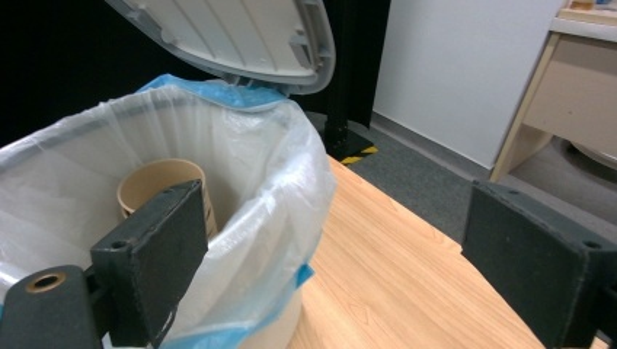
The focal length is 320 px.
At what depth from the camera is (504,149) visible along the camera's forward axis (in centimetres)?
138.5

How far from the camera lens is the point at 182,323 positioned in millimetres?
153

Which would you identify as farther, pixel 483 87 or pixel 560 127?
pixel 483 87

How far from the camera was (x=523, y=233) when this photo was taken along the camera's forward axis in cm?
7.3

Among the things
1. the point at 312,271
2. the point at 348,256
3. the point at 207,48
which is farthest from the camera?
the point at 348,256

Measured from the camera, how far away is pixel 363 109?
163.6 cm

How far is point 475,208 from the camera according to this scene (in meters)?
0.091

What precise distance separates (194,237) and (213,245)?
0.061m

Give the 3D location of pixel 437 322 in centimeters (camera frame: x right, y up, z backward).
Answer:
(14.9, -16.8, -35.9)

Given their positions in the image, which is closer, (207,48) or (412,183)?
(207,48)

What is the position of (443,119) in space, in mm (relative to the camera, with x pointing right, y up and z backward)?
(668, 272, -1543)

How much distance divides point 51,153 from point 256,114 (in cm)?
15.7

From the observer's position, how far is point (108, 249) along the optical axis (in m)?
0.061

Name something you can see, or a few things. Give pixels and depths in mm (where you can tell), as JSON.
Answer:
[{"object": "bin", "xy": [255, 182]}, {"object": "lid", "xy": [240, 37], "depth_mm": 230}, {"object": "cup", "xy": [156, 185]}]

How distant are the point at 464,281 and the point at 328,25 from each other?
14.52 inches

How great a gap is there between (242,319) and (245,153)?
0.493 ft

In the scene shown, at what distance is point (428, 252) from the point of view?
43.8 centimetres

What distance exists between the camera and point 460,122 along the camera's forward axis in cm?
148.0
